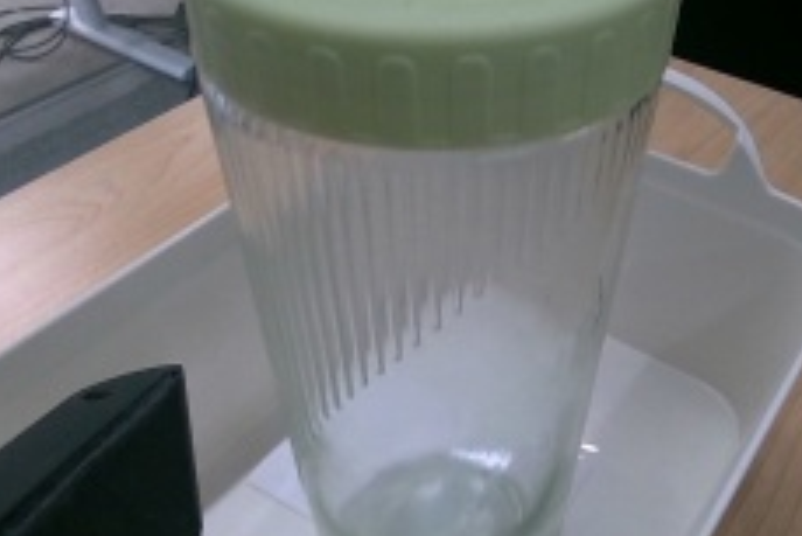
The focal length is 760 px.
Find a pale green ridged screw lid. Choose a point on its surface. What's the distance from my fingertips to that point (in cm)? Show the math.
Where the fingertips would meet: pixel (544, 401), depth ≈ 11.4 cm
Pale green ridged screw lid: pixel (415, 40), depth ≈ 9.4 cm
Forward = object depth - fingertip depth = 9.4 - 11.4 = -2.0 cm
Right of the fingertips ≈ -1.8 cm
Down from the fingertips ≈ -4.6 cm
Total distance = √(forward² + right² + down²) = √((-2.0)² + (-1.8)² + (-4.6)²) = 5.3 cm
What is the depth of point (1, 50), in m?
1.822
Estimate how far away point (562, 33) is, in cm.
9.8
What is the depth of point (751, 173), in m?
0.256
